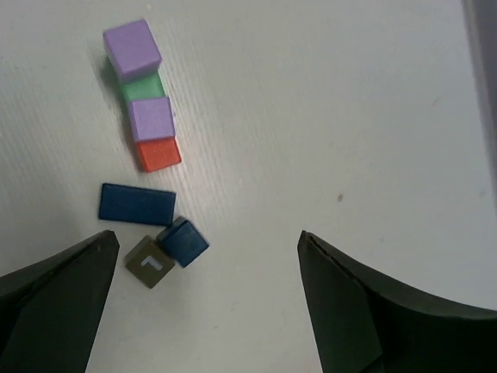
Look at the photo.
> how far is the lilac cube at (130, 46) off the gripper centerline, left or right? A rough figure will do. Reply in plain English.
Should be 5 cm to the left.
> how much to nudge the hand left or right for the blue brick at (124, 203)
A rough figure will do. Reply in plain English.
Just about 7 cm to the left.
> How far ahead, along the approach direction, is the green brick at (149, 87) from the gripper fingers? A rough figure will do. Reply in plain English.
Around 15 cm forward.
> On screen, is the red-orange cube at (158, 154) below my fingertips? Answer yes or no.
No.
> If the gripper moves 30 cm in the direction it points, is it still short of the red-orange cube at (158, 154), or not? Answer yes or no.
No.
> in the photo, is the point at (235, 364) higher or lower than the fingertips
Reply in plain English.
The point at (235, 364) is lower in the photo.
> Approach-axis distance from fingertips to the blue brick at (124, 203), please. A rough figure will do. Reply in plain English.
Around 9 cm forward.
